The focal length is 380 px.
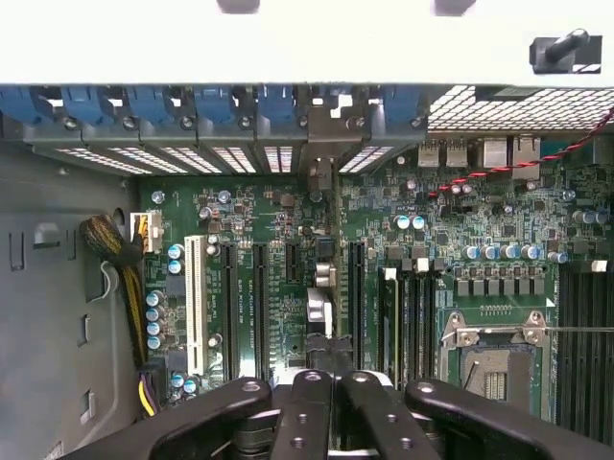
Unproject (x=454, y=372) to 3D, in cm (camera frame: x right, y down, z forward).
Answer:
(9.9, 9.2, 25.0)

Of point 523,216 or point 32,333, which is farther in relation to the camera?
point 523,216

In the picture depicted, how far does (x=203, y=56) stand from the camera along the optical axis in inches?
3.58

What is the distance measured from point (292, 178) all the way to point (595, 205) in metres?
0.206

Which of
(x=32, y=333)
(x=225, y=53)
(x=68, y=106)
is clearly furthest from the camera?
(x=32, y=333)

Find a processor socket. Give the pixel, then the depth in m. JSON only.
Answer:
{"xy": [494, 349], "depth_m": 0.251}

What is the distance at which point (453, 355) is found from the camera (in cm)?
25.0

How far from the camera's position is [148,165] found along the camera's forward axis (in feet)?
0.633

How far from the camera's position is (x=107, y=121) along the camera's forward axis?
0.417 ft

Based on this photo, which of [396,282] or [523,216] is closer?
[396,282]

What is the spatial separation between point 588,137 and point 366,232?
0.143 meters

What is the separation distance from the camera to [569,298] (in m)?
0.251

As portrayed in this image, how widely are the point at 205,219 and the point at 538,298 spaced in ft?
0.746

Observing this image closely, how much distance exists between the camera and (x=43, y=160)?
15.3cm

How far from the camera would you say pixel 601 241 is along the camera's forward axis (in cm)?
25.3

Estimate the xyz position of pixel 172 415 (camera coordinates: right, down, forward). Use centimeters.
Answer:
(-3.2, 4.3, 8.8)

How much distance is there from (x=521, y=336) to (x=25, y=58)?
289mm

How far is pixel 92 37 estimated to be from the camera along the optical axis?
0.089m
